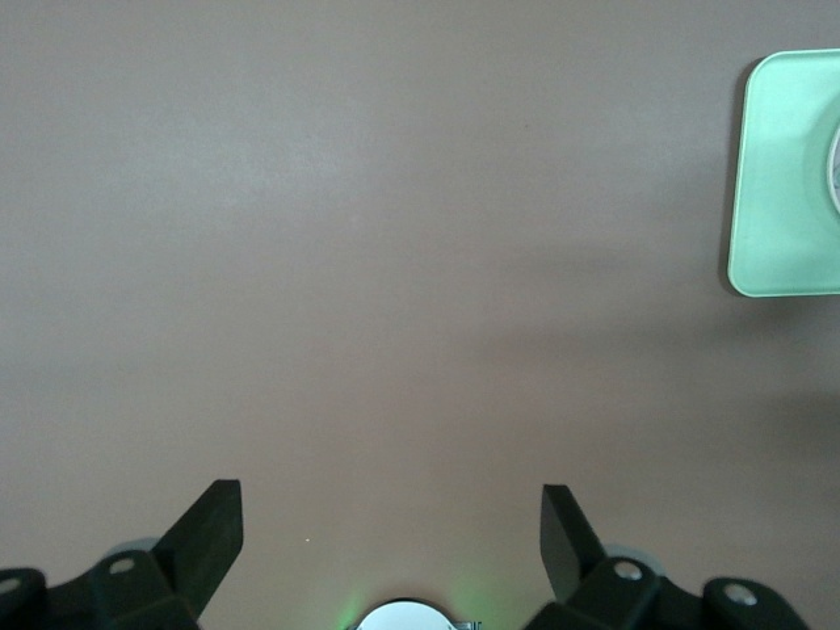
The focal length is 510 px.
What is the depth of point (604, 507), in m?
0.675
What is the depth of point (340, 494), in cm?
67.5
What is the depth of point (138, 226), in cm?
59.6
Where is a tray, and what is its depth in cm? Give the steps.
Position in the image: (780, 184)
Edge pixels: (781, 51), (781, 295)
Size in pixels = 295 - 51 = 244 px
Actual size ≈ 27.1 cm
Depth = focal length * actual size / size in pixels = 510 * 27.1 / 244 = 56.6 cm
